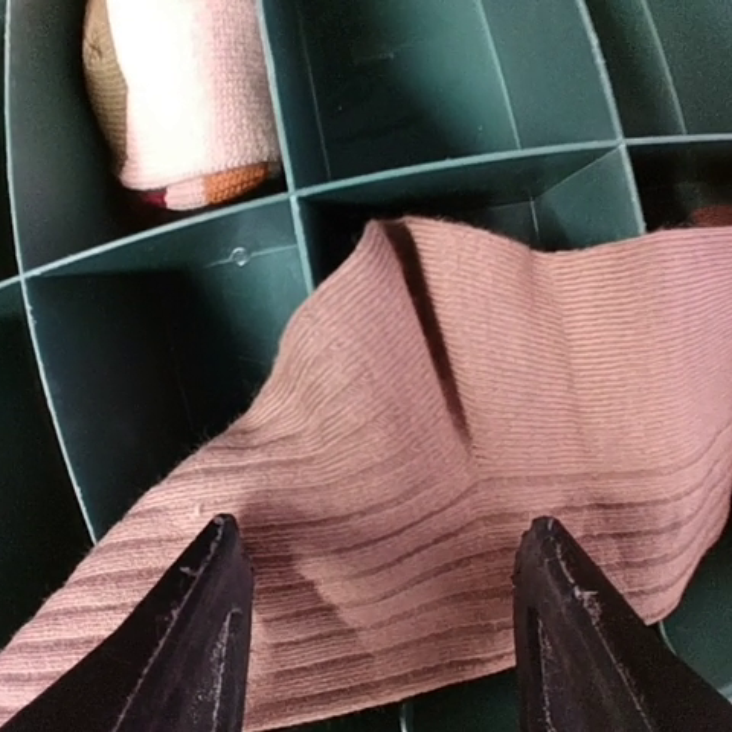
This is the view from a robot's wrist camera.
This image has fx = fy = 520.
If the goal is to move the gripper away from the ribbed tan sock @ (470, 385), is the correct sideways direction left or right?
left
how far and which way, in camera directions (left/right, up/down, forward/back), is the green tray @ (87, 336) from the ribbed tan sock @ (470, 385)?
0.084m left, 0.010m up, 0.014m forward
